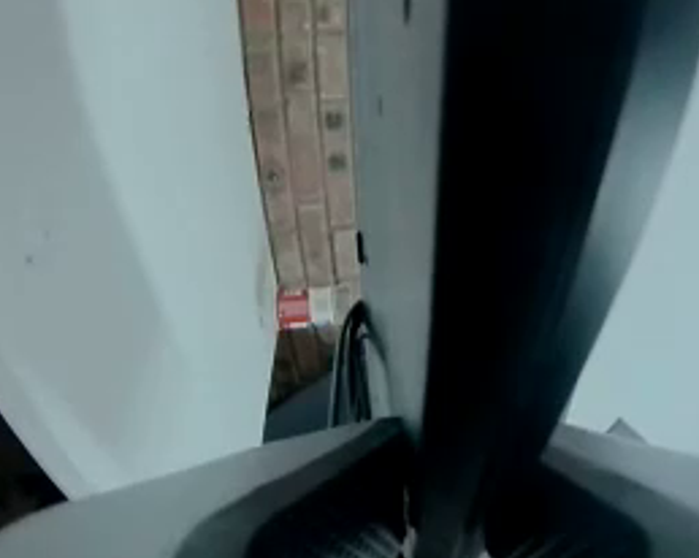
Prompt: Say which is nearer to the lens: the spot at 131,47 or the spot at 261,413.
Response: spot at 131,47

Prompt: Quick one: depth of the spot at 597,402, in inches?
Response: 38.4

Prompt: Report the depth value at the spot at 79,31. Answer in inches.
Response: 8.4

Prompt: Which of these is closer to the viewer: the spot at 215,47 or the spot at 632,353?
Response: spot at 215,47

